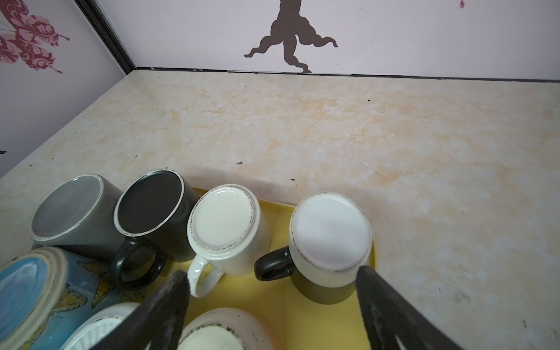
**Question:** If you number the objects in this photo along a horizontal line so that the black mug near <156, 203> gets a larger number than the grey mug near <71, 222>, do you start counting from the left or right?
**Answer:** left

**Question:** Moving the black mug near <156, 203> which way, left or right, would make it less off-centre in the picture?
**Answer:** right

**Question:** Should the camera swing right or left to bring the grey mug near <71, 222> toward the centre of the view?
**Answer:** left

